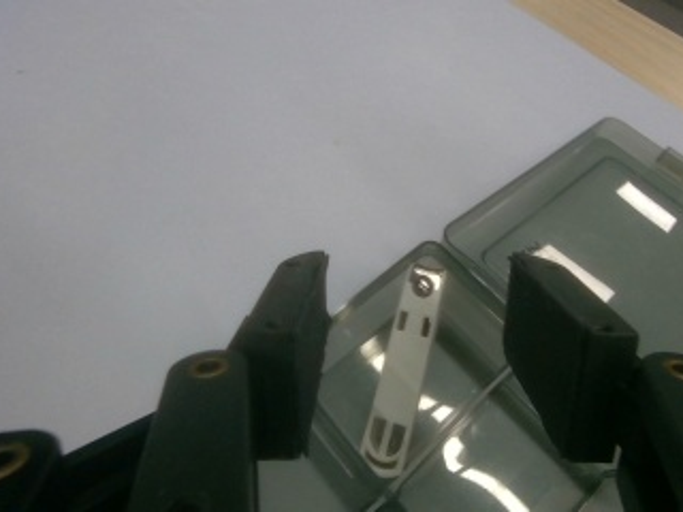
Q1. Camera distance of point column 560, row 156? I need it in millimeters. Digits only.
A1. 212

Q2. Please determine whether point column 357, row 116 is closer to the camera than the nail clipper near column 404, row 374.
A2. no

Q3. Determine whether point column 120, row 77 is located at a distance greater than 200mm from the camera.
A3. yes

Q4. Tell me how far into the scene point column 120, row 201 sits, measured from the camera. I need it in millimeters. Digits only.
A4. 223

